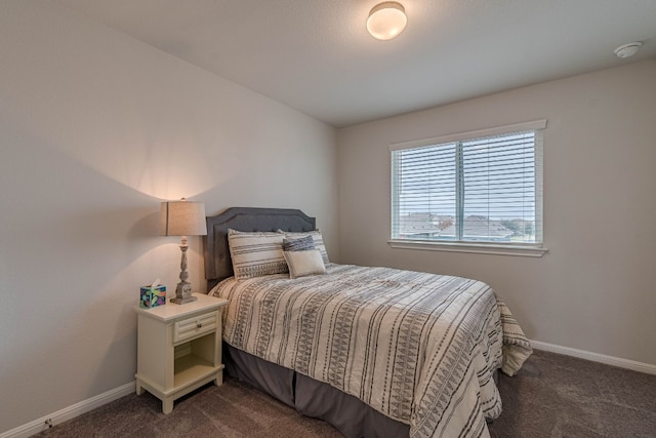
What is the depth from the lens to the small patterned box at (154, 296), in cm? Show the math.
Edge pixels: (139, 296), (166, 296)
Real size across the line of sight ≈ 18.4 cm
Apparent size = 166 - 139 = 27 px
Focal length ≈ 290 px
Distance = focal length * real size / apparent size = 290 * 18.4 / 27 = 197.6 cm
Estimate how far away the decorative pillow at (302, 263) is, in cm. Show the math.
Edge pixels: (286, 263), (324, 263)
Real size across the line of sight ≈ 33.8 cm
Apparent size = 324 - 286 = 38 px
Distance = focal length * real size / apparent size = 290 * 33.8 / 38 = 257.9 cm
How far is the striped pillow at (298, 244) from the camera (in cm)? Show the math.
Edge pixels: (282, 245), (314, 242)
Real size across the line of sight ≈ 30.4 cm
Apparent size = sqrt((314 - 282)^2 + (245 - 242)^2) = 32 px
Distance = focal length * real size / apparent size = 290 * 30.4 / 32 = 275.5 cm
